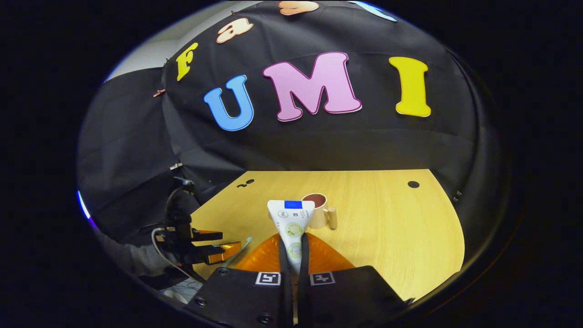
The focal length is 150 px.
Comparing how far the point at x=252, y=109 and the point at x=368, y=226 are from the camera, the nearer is the point at x=368, y=226.
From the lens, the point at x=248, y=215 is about fifty-four centimetres away.
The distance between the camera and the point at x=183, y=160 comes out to eighty-seven centimetres.
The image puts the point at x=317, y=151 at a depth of sixty-nine centimetres.
